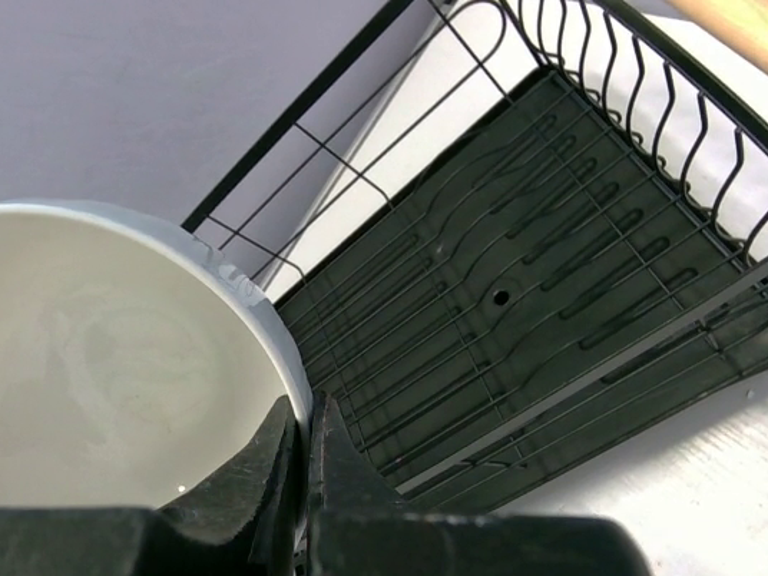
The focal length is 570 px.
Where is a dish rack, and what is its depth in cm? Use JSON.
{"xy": [526, 268], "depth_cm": 45.6}
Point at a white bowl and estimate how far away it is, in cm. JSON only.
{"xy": [68, 354], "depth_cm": 16.1}
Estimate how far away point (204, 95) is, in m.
0.59
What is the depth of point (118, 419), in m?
0.17
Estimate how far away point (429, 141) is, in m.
0.56
